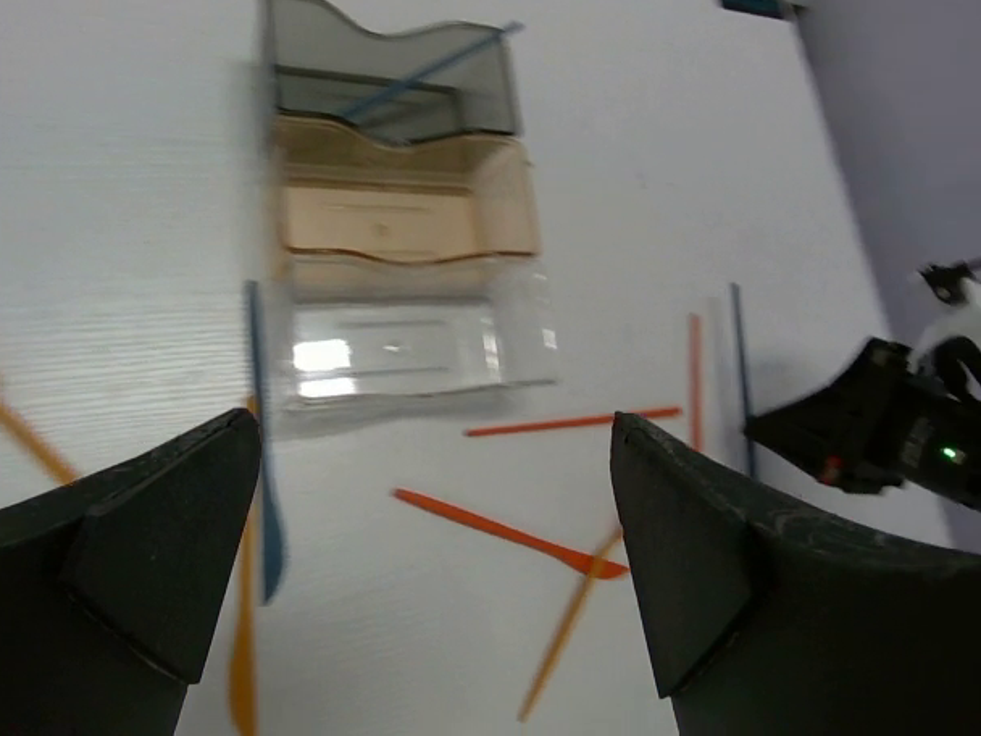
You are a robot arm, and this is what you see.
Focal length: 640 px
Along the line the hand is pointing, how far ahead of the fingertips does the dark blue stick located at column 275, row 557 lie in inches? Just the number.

2.2

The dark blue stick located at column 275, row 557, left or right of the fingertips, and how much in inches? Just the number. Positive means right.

-3.8

